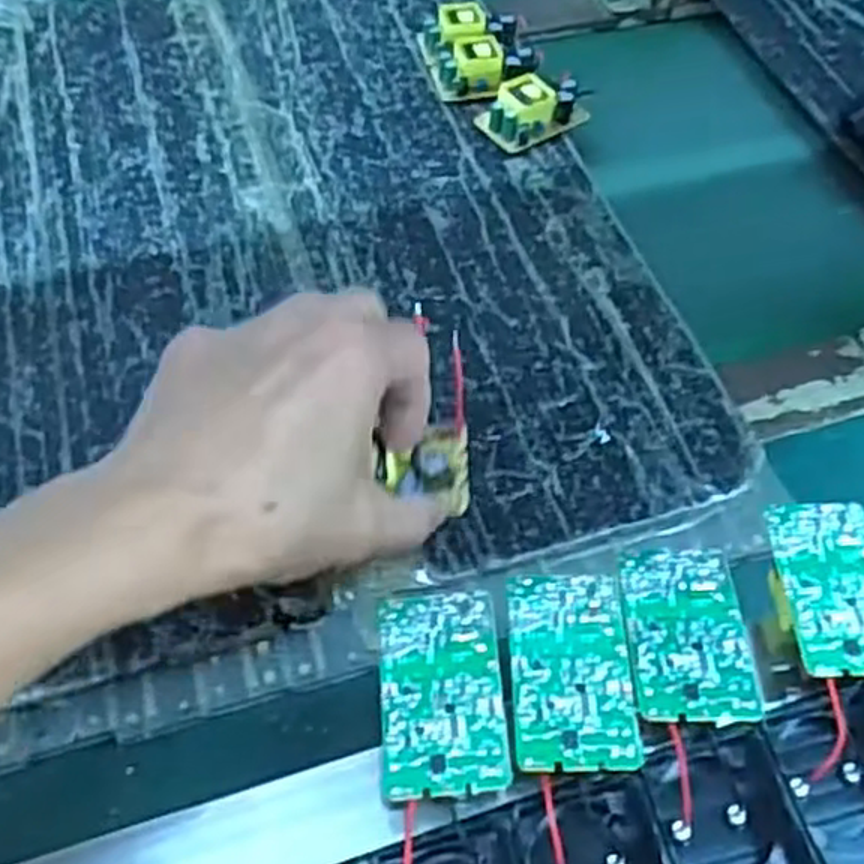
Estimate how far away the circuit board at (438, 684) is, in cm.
30.6
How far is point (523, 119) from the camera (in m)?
0.576
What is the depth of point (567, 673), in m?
0.306
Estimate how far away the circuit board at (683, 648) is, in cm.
31.6
